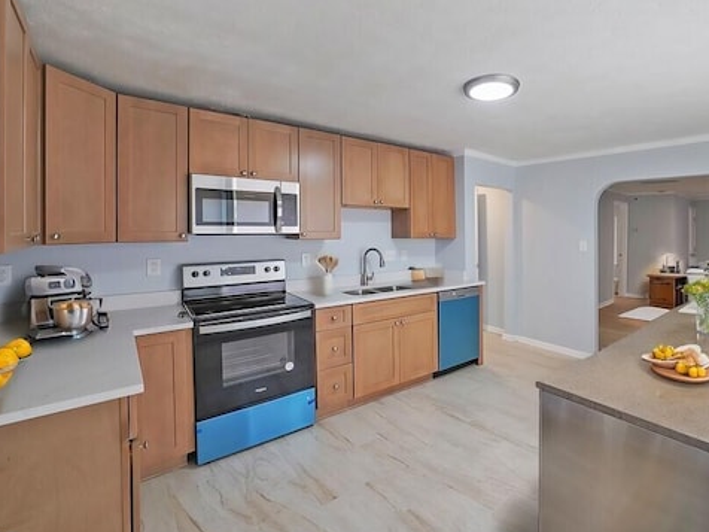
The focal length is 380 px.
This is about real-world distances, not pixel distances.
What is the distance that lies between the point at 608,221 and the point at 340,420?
6664mm

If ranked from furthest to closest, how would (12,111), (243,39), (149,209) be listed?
(149,209), (243,39), (12,111)

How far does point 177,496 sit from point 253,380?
2.28 ft

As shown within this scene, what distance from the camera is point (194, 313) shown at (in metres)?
2.56

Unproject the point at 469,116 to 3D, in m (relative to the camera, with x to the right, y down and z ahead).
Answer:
(0.90, -1.15, 2.77)

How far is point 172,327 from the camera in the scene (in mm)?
2365

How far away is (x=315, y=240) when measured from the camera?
3.51 meters

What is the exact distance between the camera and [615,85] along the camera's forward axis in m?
2.06

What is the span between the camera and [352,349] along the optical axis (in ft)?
10.2

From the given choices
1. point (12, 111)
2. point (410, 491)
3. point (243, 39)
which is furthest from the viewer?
point (410, 491)

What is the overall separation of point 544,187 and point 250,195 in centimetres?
342

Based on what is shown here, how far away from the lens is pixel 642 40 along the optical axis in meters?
1.55

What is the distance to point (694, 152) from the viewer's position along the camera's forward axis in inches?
123

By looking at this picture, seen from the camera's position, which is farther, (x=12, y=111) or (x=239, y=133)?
(x=239, y=133)

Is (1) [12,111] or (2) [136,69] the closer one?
(1) [12,111]

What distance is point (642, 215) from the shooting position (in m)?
7.51

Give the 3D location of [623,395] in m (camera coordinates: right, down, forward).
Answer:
(0.98, 0.47, 1.29)

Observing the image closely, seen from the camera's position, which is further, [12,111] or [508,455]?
[508,455]

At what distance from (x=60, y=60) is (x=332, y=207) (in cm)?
185

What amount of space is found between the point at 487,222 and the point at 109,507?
4.97 m

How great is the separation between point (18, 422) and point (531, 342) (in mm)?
4669

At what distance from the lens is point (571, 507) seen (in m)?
1.37

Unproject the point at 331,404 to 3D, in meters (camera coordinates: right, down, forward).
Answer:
(-0.15, 1.06, 3.03)
